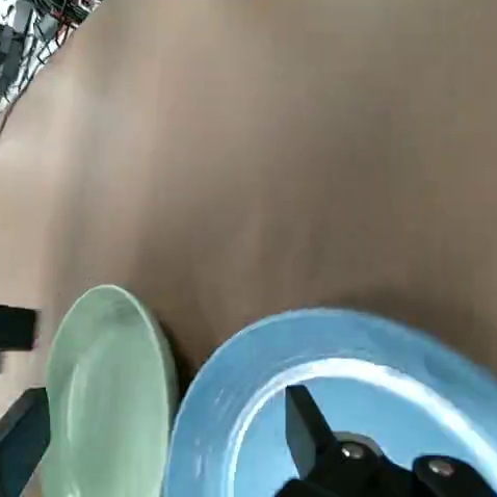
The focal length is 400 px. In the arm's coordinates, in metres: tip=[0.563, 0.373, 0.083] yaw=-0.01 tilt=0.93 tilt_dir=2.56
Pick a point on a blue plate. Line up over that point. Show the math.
Blue plate: at (384, 383)
Where the gripper would land: (298, 388)
Gap right in the picture ≈ 0.047 m
Gap up in the picture ≈ 0.001 m
Picture right, in the arm's axes = (cos(yaw), sin(yaw)) = (cos(-0.01), sin(-0.01)) = (1.000, -0.010)
Picture up, in the arm's axes = (-sin(yaw), cos(yaw)) = (0.010, 1.000)
Move = gap right · picture right + gap up · picture up = 0.047 · (1.000, -0.010) + 0.001 · (0.010, 1.000) = (0.047, 0.001) m
Target = tip + move = (0.563, 0.373) + (0.047, 0.001) = (0.610, 0.374) m
Distance to move = √(0.047² + 0.001²) = 0.047 m
Already lined up (within 0.02 m)? 0.047 ≥ 0.02, so no
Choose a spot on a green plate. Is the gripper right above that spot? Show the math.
Green plate: at (111, 385)
Where the gripper would land: (298, 388)
Gap right in the picture ≈ -0.187 m
Gap up in the picture ≈ 0.003 m
Picture right, in the arm's axes = (cos(yaw), sin(yaw)) = (cos(-0.01), sin(-0.01)) = (1.000, -0.010)
Picture up, in the arm's axes = (-sin(yaw), cos(yaw)) = (0.010, 1.000)
Move = gap right · picture right + gap up · picture up = -0.187 · (1.000, -0.010) + 0.003 · (0.010, 1.000) = (-0.187, 0.005) m
Target = tip + move = (0.563, 0.373) + (-0.187, 0.005) = (0.376, 0.378) m
Distance to move = √((-0.187)² + 0.005²) = 0.187 m
Lined up (within 0.02 m)? 0.187 ≥ 0.02, so no
